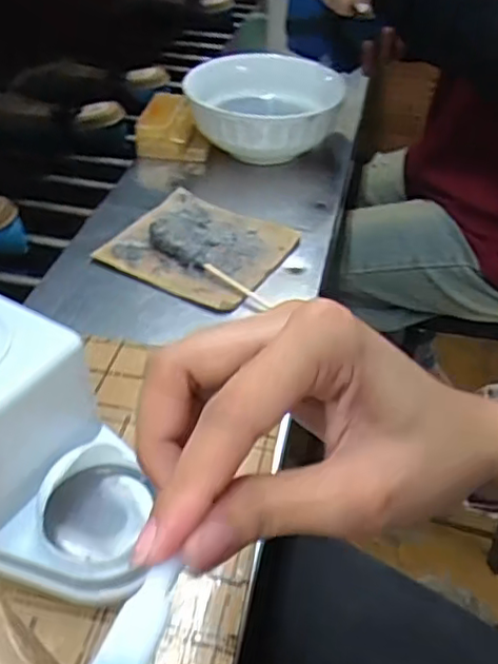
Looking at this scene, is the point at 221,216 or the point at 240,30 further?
the point at 240,30

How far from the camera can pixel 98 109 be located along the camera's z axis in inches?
32.92

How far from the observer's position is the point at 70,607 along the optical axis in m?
0.344

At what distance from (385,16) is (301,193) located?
220mm

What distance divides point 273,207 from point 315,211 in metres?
0.044

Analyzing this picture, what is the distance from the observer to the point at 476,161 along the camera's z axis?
735 millimetres

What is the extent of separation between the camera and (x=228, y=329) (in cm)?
21.4

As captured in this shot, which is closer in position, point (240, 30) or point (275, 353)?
point (275, 353)

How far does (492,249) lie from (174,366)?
65.6 cm

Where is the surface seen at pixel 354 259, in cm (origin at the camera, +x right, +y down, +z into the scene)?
(13.6, -9.3, 83.6)

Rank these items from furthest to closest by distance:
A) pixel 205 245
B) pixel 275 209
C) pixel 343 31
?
pixel 343 31 → pixel 275 209 → pixel 205 245

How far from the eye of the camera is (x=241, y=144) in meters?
0.702

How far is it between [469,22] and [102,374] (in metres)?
0.523

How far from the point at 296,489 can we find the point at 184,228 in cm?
46.3

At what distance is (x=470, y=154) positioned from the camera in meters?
0.745

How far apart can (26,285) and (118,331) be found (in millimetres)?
179

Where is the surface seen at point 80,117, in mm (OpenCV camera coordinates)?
(-215, -274, 833)

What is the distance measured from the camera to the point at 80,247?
2.002 ft

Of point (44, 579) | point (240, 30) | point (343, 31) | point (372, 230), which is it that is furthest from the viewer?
point (240, 30)

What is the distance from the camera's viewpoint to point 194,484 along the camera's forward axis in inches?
7.04

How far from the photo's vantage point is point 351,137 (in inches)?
35.54

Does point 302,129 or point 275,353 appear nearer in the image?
point 275,353

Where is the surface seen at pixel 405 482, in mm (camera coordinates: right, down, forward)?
(47, 45, 195)
